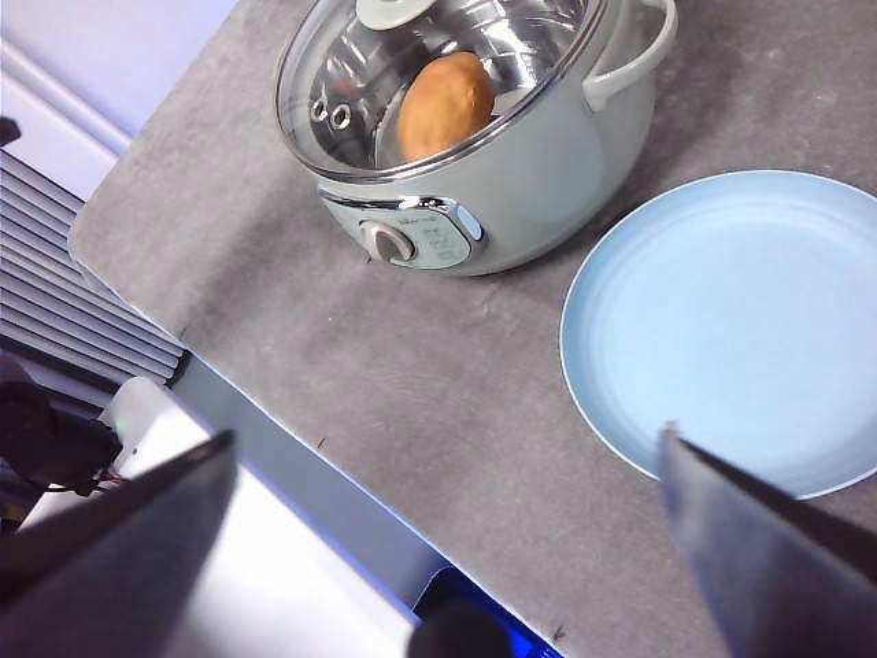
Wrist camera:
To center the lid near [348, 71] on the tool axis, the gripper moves 8 cm left and 8 cm up.
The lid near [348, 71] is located 41 cm from the end effector's fingertips.
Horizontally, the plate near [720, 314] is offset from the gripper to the right.
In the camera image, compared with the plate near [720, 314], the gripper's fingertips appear lower.
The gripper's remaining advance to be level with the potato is 33 cm.
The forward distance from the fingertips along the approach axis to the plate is 24 cm.
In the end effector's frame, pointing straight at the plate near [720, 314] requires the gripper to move down.
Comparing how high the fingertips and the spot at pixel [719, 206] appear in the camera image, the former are lower.
